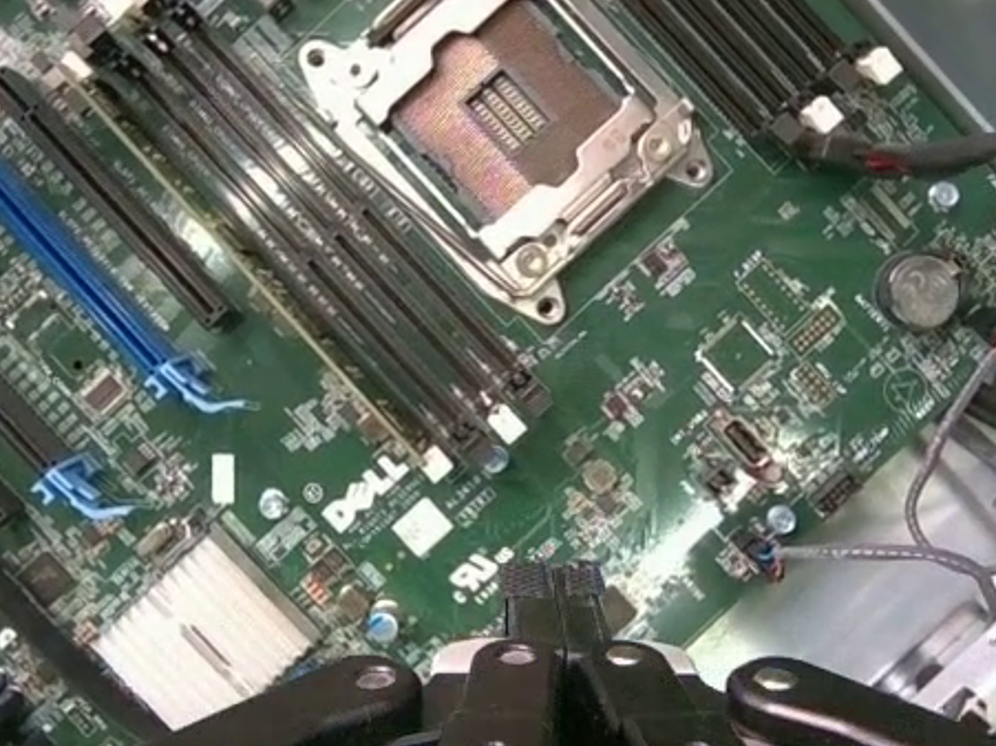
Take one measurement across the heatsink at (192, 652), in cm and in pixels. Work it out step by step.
Real size ≈ 4.5 cm
Edges: (142, 699), (262, 588)
Apparent size = sqrt((262 - 142)^2 + (699 - 588)^2) = 163 px
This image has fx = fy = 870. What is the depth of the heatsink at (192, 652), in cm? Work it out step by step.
Distance = focal length * real size / apparent size = 870 * 4.5 / 163 = 24.0 cm
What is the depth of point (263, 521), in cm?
24.2
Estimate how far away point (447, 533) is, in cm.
24.2
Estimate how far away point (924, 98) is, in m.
0.244
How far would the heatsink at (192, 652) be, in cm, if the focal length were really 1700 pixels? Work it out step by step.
Distance = focal length * real size / apparent size = 1700 * 4.5 / 163 = 46.9 cm
